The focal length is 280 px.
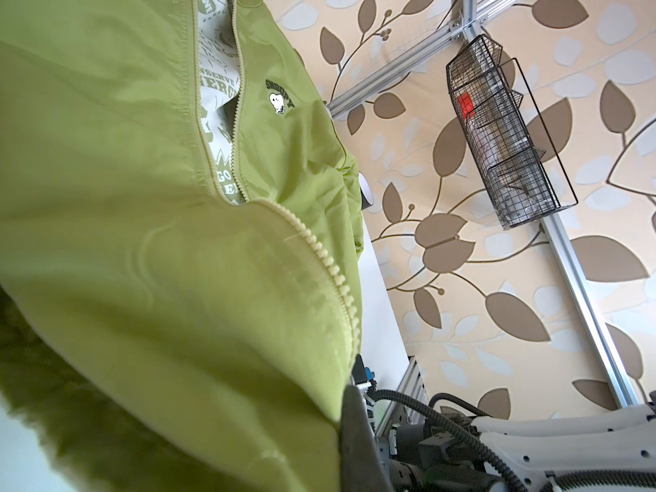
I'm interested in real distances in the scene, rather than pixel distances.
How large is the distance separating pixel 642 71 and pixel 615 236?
0.327 metres

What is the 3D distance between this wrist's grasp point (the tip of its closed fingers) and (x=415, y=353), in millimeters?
743

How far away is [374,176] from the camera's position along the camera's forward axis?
2.685 feet

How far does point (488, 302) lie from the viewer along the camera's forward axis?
67.7 centimetres

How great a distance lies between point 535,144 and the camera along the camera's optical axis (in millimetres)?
626

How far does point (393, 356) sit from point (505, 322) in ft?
0.972

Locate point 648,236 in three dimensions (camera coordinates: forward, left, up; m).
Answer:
(0.540, -0.666, 0.019)

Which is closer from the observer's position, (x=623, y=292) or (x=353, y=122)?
(x=623, y=292)

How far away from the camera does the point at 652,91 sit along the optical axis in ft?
1.771

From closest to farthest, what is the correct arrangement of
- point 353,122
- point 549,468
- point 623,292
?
point 549,468, point 623,292, point 353,122

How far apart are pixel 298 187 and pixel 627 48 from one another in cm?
77.1

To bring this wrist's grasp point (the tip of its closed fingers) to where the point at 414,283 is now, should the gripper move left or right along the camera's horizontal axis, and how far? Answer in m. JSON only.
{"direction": "right", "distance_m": 0.241}

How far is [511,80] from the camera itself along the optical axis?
651 mm

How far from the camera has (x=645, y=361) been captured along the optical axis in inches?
21.26

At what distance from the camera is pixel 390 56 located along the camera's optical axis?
0.738 metres

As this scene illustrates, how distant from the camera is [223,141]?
0.275m

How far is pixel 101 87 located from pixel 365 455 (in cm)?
23.1

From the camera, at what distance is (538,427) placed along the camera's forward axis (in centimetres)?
30.6

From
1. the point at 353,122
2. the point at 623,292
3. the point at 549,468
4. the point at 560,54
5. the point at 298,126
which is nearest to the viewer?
the point at 549,468

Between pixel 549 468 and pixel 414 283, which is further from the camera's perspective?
pixel 414 283

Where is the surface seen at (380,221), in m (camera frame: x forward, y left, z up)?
(0.809, -0.158, 0.069)

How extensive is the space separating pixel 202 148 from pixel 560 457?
0.440 meters

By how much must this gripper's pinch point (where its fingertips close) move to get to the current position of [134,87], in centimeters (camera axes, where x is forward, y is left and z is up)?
(9.9, 13.5, 15.2)

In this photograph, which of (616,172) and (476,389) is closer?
(616,172)

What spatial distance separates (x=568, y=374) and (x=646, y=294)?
220 mm

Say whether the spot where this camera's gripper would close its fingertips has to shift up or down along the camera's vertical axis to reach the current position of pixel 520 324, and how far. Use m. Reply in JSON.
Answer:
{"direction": "down", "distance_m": 0.127}

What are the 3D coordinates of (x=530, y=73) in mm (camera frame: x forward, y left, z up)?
(636, -486, 386)
